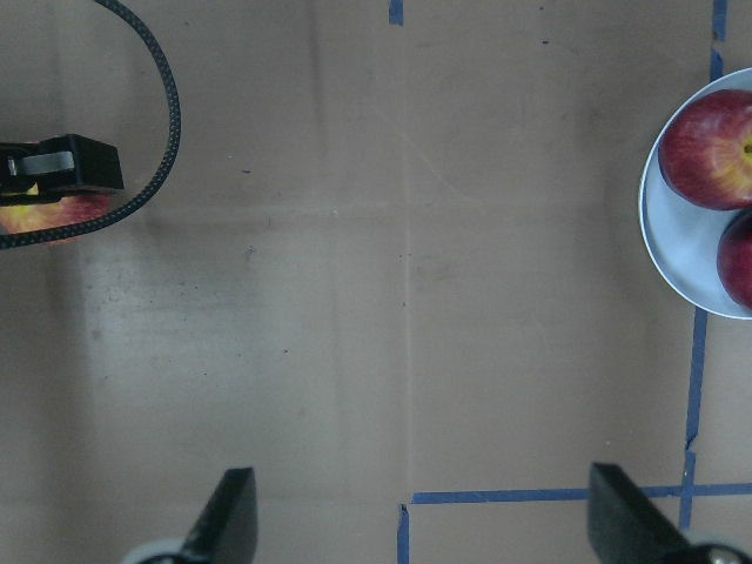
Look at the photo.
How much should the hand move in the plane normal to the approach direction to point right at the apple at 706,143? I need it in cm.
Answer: Right 19.1 cm and up 12.6 cm
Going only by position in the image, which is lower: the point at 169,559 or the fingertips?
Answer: The point at 169,559
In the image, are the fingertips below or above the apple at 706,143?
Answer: Below
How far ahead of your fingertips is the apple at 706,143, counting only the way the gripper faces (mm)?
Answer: Roughly 194 mm
